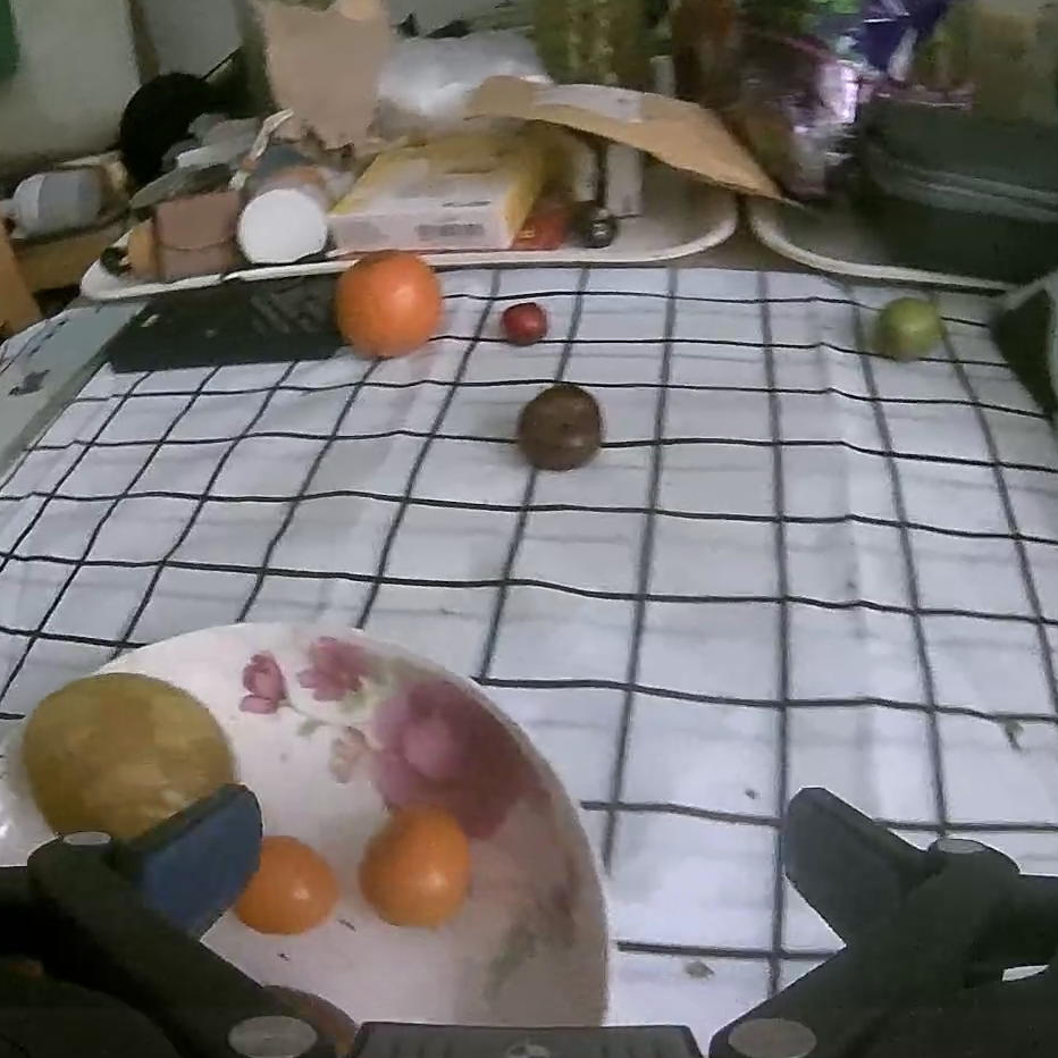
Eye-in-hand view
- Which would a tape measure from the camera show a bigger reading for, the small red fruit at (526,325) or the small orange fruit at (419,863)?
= the small red fruit
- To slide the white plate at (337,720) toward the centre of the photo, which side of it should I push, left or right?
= left
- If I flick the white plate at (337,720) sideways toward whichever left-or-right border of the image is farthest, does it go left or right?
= right
